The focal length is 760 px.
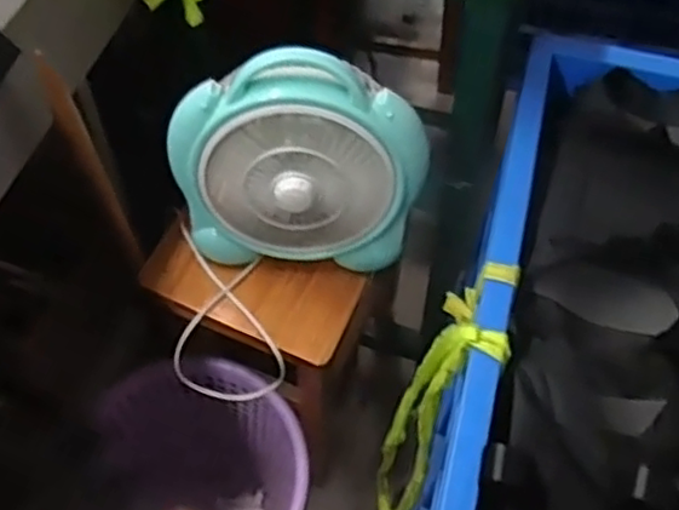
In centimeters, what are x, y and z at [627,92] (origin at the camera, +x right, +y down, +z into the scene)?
(27.7, -15.6, 74.1)

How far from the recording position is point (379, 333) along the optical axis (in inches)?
48.37

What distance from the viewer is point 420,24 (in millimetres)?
1632

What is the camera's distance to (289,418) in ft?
2.87

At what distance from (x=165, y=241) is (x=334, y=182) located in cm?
22.0

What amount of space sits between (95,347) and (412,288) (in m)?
0.52

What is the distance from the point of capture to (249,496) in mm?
1097

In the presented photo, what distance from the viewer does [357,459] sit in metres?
1.12

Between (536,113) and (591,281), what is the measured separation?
16.4 centimetres

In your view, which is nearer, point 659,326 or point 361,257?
point 659,326

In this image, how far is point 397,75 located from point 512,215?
0.93 metres

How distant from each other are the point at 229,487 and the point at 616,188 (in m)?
0.69

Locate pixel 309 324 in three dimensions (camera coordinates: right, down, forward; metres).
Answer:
(-0.031, 0.071, 0.788)

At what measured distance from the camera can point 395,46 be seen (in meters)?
1.47

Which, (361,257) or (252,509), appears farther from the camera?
(252,509)

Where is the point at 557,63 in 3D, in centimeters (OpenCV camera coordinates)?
(21.4, -18.9, 75.5)

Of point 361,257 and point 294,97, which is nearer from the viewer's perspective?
point 294,97

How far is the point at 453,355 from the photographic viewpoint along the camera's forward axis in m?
0.61

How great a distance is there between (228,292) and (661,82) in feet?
1.59

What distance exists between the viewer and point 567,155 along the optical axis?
2.303 feet

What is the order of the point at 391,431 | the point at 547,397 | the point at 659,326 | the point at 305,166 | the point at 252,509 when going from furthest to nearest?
the point at 252,509
the point at 391,431
the point at 305,166
the point at 659,326
the point at 547,397

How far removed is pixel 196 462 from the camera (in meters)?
1.08

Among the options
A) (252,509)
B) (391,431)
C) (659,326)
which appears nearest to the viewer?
(659,326)
